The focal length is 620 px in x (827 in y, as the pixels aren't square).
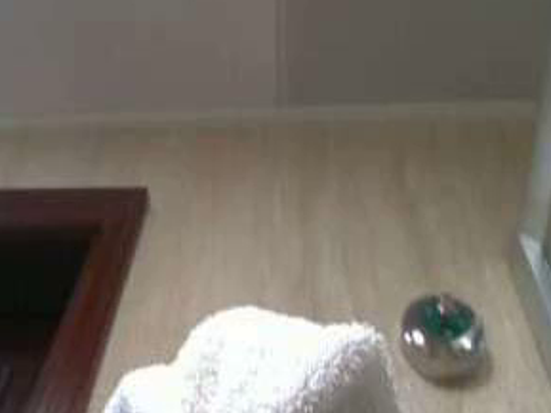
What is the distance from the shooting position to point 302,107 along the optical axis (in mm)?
1168

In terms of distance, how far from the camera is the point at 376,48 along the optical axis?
1.129 meters

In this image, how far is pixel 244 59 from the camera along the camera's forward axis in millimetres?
1137

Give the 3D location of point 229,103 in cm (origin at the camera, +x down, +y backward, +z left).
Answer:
(-14.5, -116.6, 8.9)

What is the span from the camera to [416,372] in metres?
0.741

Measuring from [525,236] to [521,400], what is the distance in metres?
0.204

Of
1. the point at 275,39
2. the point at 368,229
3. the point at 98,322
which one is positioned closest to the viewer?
the point at 98,322

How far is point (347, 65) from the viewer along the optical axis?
1.139m

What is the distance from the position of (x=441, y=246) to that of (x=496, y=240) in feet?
0.249

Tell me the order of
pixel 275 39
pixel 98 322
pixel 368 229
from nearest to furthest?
1. pixel 98 322
2. pixel 368 229
3. pixel 275 39

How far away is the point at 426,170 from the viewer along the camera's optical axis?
1.046 metres

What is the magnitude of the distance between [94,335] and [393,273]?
40.2cm

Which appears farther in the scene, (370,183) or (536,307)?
(370,183)

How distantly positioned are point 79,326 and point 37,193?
0.294 m

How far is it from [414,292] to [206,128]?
48.8 centimetres

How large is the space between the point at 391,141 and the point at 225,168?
28.7cm

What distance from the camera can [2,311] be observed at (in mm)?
959

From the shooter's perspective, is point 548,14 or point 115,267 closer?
point 115,267

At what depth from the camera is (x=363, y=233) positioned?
926 mm

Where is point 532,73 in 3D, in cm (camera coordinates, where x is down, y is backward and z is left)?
(-16.8, -114.0, -42.6)

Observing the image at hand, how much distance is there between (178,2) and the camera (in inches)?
43.21

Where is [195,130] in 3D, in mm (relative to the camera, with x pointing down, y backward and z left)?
(-108, -1156, 153)

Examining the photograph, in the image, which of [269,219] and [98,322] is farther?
[269,219]
